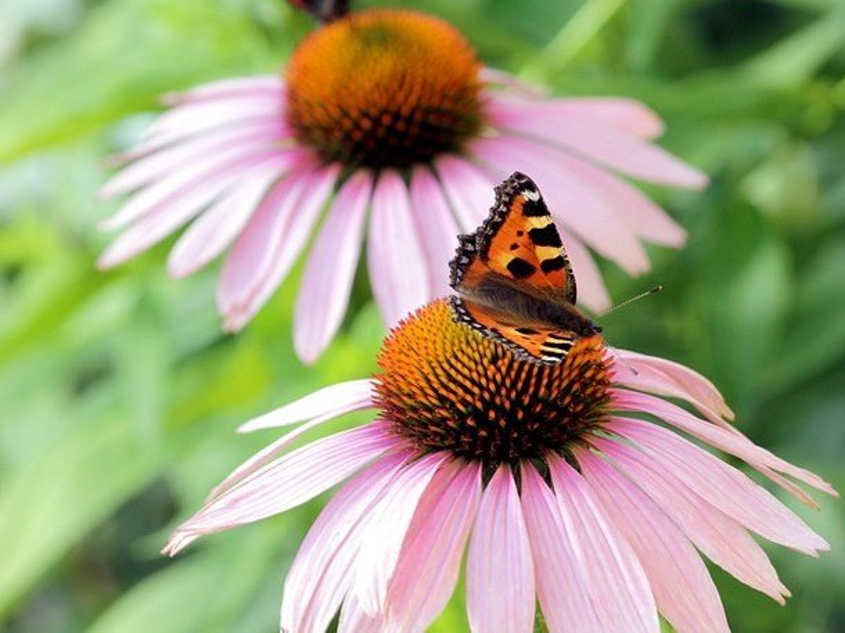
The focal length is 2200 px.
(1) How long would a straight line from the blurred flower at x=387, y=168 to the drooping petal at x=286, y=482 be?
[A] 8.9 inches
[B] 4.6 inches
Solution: [B] 4.6 inches
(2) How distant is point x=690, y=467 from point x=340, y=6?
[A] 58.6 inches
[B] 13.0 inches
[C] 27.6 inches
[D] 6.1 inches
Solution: [D] 6.1 inches
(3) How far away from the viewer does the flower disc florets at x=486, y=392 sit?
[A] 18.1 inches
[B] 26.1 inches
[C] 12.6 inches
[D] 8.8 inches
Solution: [C] 12.6 inches
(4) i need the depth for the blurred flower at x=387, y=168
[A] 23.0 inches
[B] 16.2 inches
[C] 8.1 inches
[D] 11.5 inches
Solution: [B] 16.2 inches
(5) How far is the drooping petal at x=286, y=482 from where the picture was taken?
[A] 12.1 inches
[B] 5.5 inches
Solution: [A] 12.1 inches
